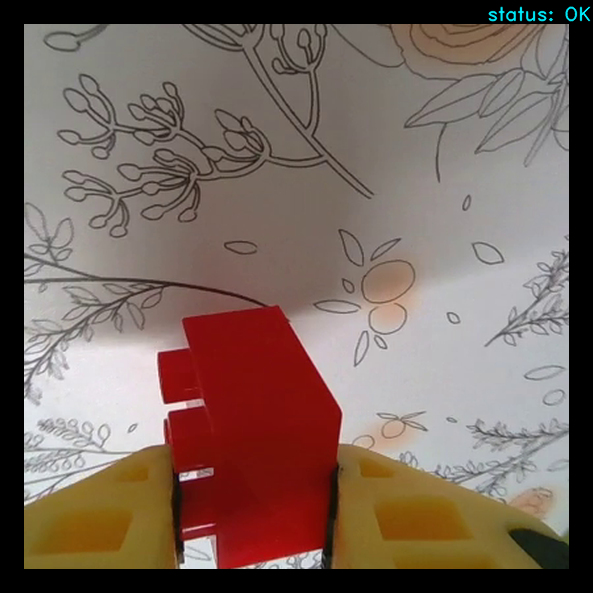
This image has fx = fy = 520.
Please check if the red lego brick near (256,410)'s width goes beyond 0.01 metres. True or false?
True.
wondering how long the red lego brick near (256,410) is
Approximately 0.046 metres.
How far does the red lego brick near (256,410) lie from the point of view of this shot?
Approximately 0.079 metres.
